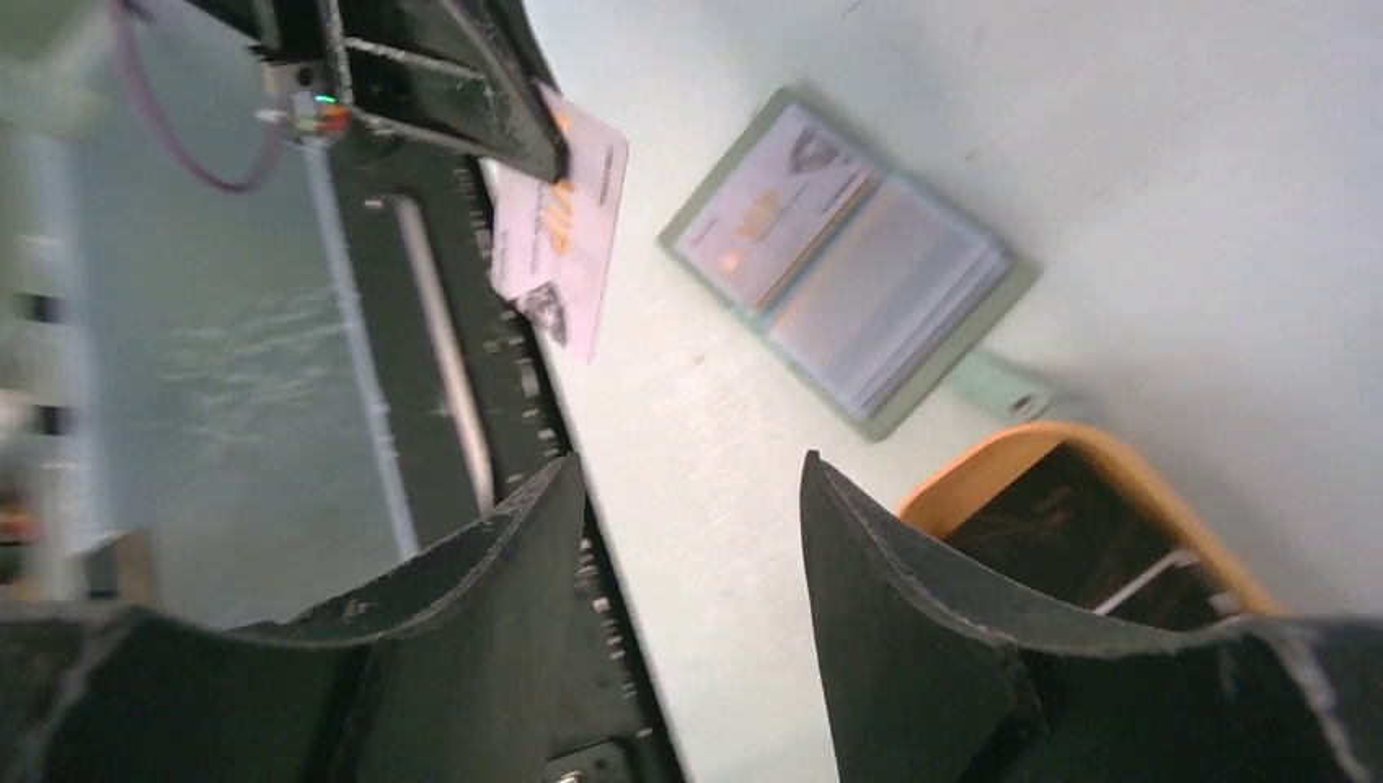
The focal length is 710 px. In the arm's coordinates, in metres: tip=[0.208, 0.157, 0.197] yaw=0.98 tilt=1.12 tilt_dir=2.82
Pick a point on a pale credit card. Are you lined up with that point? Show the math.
Pale credit card: pixel (565, 221)
Going straight down, the gripper lands at: (894, 491)
Offset right in the picture ≈ -0.064 m
Offset up in the picture ≈ 0.081 m
Picture right, in the arm's axes = (cos(yaw), sin(yaw)) = (cos(0.98), sin(0.98)) = (0.557, 0.830)
Picture up, in the arm's axes = (-sin(yaw), cos(yaw)) = (-0.830, 0.557)
Move = offset right × picture right + offset up × picture up = -0.064 × (0.557, 0.830) + 0.081 × (-0.830, 0.557) = (-0.103, -0.008) m
Goal = tip + move = (0.208, 0.157) + (-0.103, -0.008) = (0.105, 0.149) m
Length of the move = √((-0.103)² + (-0.008)²) = 0.103 m
Lined up (within 0.02 m)? 0.103 ≥ 0.02, so no
